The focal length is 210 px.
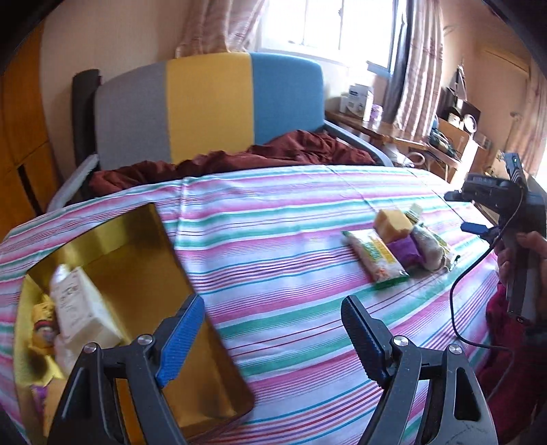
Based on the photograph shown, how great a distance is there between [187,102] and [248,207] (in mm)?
702

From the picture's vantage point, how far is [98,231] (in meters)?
0.22

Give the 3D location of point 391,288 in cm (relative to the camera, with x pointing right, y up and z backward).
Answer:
(16.0, -6.5, -24.2)

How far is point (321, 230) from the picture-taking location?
0.32 meters

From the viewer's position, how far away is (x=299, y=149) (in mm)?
599

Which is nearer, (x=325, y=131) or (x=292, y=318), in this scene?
(x=292, y=318)

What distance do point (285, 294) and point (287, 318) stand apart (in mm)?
29

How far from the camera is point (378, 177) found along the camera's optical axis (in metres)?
0.49

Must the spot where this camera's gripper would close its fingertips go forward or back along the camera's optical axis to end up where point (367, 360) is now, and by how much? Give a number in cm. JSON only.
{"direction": "back", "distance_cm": 6.0}

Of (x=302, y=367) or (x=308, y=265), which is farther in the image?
(x=308, y=265)

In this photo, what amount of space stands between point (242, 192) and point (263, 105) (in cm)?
66.4

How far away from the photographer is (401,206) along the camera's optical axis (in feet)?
1.32

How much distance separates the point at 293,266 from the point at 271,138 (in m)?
0.81

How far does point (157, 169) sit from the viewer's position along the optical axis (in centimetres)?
45.0

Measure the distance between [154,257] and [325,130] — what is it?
100.0cm

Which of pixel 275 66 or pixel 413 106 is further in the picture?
pixel 413 106

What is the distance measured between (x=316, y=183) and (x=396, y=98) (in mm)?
1515

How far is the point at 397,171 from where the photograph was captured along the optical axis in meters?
0.55

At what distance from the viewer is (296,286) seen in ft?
0.79

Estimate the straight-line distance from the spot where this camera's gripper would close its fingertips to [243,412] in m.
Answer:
0.09

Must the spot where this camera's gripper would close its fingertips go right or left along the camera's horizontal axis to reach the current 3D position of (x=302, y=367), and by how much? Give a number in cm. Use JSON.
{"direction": "right", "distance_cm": 2.9}

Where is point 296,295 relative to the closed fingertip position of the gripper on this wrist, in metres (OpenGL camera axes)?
(0.028, -0.028, -0.099)

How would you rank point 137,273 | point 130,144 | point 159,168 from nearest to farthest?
point 137,273
point 159,168
point 130,144

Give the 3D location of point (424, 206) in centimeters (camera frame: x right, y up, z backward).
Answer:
(38.0, 8.1, -41.4)

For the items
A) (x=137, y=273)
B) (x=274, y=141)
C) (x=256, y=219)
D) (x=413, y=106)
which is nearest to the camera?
(x=137, y=273)

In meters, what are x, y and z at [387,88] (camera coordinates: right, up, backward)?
(0.908, 1.181, -1.132)

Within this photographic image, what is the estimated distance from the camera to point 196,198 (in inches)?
14.26
